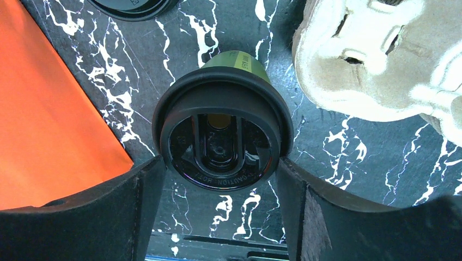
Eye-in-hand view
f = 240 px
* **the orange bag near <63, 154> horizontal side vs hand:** left
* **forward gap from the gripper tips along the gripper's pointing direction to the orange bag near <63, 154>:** 0.044 m
